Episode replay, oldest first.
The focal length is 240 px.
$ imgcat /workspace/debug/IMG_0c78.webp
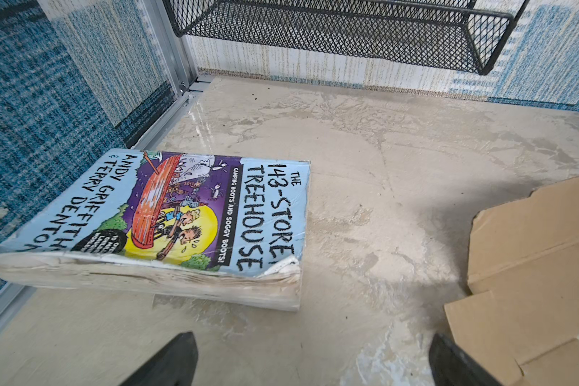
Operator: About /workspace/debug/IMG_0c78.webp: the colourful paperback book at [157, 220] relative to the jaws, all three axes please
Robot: left: 110 mm, then up: 0 mm, then forward: 96 mm
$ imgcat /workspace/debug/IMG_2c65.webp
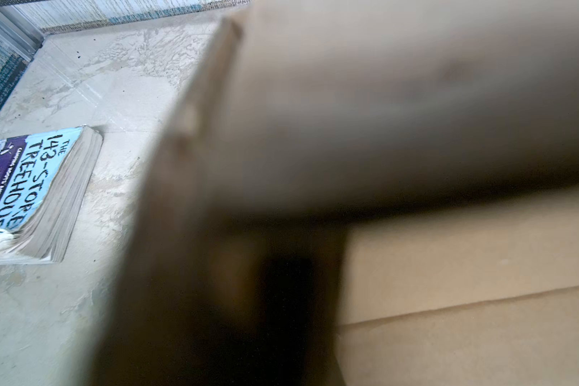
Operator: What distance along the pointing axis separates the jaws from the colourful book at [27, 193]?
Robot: approximately 138 mm
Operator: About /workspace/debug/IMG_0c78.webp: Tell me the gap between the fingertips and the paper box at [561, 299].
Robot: approximately 209 mm
